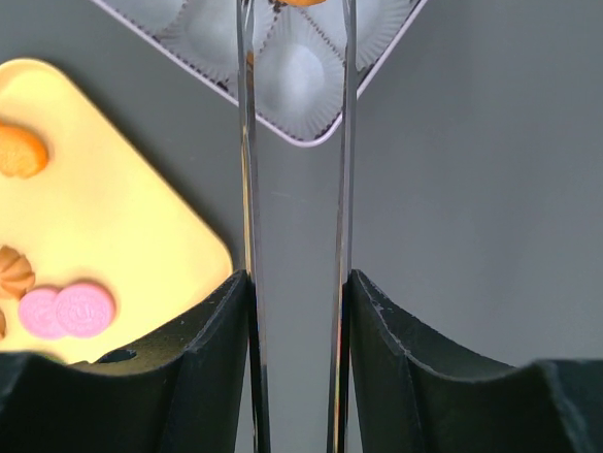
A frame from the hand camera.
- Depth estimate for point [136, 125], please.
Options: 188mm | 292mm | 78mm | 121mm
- 292mm
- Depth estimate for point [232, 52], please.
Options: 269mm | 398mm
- 269mm
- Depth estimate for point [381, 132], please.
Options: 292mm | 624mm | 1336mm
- 292mm
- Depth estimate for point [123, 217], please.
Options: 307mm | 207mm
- 307mm
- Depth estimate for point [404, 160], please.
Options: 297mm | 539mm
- 297mm
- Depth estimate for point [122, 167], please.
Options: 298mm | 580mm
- 298mm
